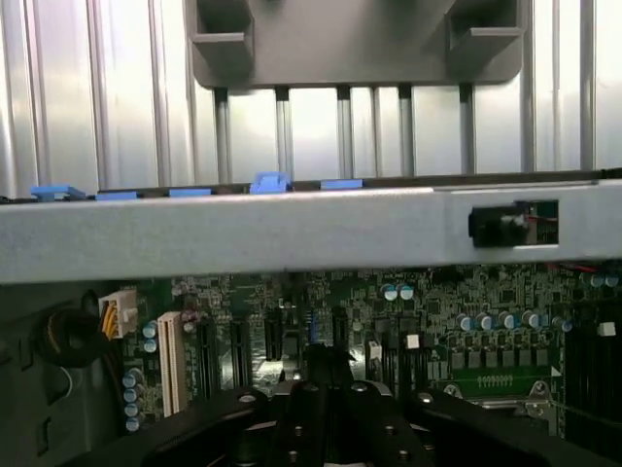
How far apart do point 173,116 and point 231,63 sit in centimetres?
5.1

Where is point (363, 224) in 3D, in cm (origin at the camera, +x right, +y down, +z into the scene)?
(1.1, -0.3, 8.1)

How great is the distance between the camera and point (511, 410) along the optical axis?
0.234 metres

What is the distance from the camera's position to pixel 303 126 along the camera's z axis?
0.247 meters

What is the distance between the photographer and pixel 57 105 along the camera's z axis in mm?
243

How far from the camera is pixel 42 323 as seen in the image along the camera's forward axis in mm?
177

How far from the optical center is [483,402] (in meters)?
0.232

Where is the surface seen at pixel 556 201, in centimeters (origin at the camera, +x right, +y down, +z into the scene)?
(5.4, -0.8, 8.2)

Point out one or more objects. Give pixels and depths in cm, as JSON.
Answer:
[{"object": "motherboard", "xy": [466, 310], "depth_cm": 23.4}]

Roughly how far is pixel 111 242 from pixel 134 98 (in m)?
0.199

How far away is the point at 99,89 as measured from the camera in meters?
0.243

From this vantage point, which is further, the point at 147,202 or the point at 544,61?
the point at 544,61

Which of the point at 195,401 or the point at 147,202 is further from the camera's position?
the point at 195,401

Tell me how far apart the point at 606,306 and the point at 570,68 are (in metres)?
0.154

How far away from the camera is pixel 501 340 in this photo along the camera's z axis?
9.22 inches

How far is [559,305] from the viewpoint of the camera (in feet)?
0.768

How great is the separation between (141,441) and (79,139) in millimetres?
226
